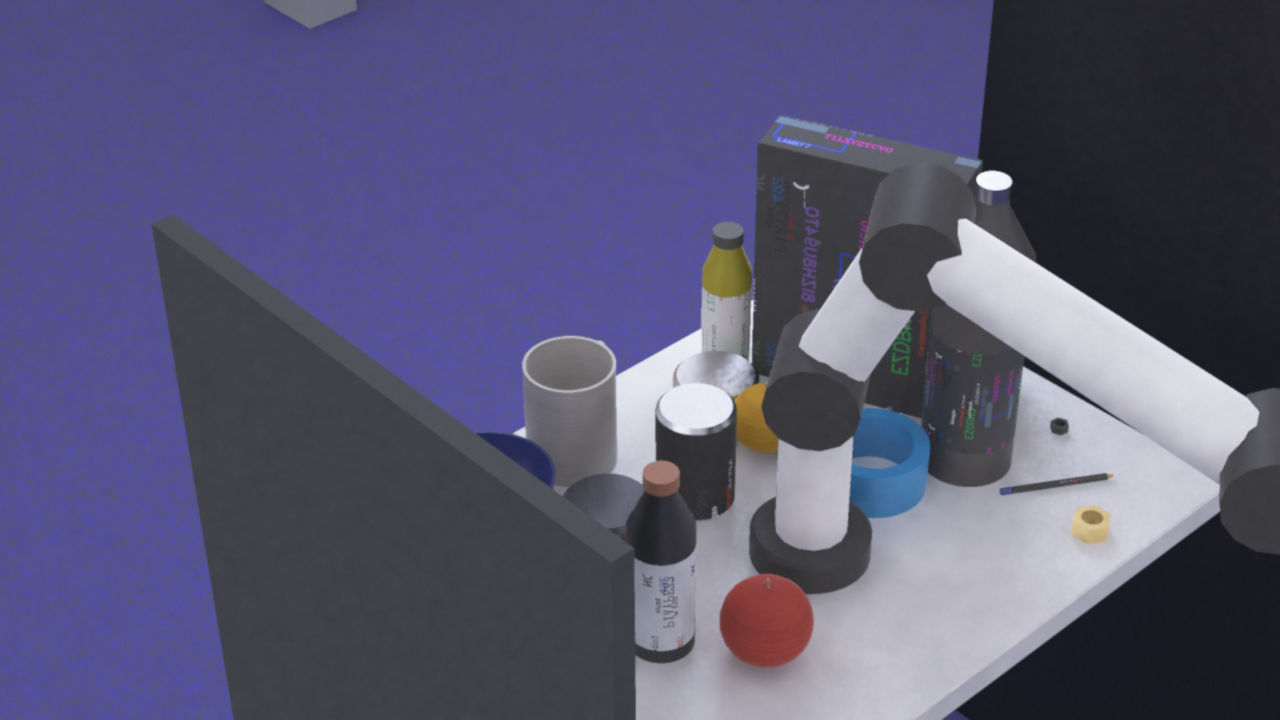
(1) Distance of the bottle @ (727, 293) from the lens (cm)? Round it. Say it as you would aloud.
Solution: two hundred sixteen centimetres
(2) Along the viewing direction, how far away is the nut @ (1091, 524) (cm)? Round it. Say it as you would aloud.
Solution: two hundred three centimetres
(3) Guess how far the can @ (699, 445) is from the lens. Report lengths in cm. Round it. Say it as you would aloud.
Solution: one hundred ninety-eight centimetres
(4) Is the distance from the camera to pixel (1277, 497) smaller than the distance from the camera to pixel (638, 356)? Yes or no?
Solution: yes
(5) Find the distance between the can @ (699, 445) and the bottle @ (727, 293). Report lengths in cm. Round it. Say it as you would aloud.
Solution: twenty-three centimetres
